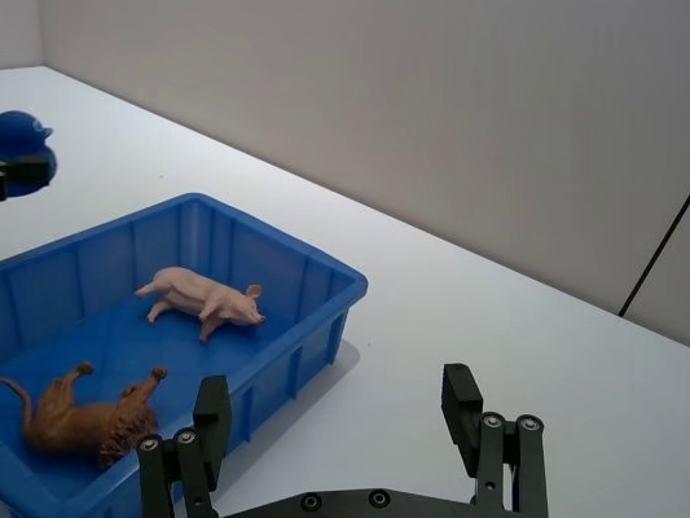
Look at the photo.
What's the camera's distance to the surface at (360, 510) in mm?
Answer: roughly 113 millimetres
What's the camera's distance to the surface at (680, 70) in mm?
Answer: roughly 425 millimetres
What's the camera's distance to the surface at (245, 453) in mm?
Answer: roughly 306 millimetres
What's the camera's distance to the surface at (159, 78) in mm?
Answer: roughly 739 millimetres
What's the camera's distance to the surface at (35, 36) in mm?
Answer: roughly 823 millimetres
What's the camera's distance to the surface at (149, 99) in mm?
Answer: roughly 766 millimetres
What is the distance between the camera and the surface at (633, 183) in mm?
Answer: roughly 474 millimetres
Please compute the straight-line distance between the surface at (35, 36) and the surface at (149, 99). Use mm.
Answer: roughly 260 millimetres
